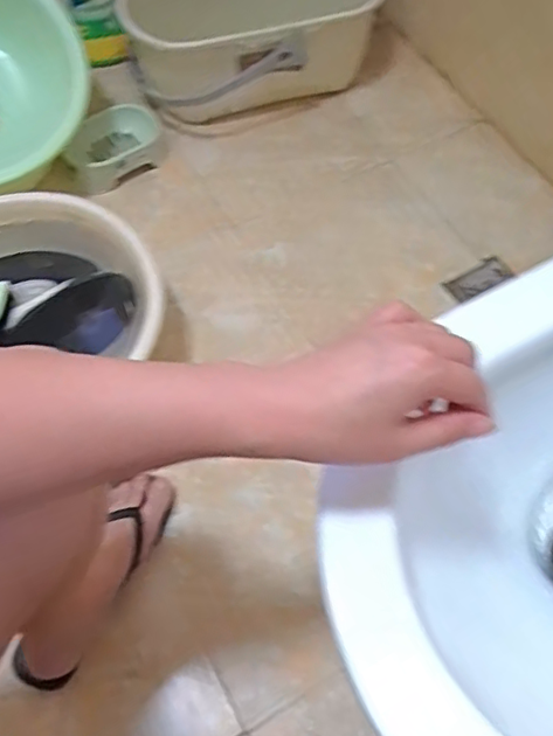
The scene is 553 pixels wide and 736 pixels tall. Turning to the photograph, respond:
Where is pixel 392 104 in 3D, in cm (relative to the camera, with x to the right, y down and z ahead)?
(19.4, -44.3, 107.8)

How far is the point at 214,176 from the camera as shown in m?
1.039

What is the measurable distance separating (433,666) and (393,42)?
1052 millimetres

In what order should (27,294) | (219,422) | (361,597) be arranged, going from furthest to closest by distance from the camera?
(27,294) → (361,597) → (219,422)

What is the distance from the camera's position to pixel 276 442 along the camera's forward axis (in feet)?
1.094

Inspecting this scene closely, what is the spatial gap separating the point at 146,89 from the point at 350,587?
2.837ft

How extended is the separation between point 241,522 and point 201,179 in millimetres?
547

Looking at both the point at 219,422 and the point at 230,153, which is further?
the point at 230,153

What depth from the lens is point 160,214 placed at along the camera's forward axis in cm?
102.1

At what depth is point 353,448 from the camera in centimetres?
33.7

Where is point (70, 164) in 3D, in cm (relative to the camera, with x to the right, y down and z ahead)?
(-32.4, -32.1, 102.0)

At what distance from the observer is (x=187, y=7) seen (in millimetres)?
1040

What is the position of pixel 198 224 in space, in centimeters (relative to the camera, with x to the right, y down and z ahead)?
(-12.3, -22.5, 102.0)

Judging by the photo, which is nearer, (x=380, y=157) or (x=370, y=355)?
(x=370, y=355)

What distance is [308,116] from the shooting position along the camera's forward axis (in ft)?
3.524

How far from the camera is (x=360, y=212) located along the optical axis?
100.2cm

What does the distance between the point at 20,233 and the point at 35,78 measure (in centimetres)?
31.8

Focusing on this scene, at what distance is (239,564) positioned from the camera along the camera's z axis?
771 mm

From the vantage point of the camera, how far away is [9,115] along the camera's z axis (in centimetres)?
100.4

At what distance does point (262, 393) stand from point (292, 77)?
32.11 inches

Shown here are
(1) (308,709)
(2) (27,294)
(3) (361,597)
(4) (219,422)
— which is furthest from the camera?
(2) (27,294)

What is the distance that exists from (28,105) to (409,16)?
2.158ft
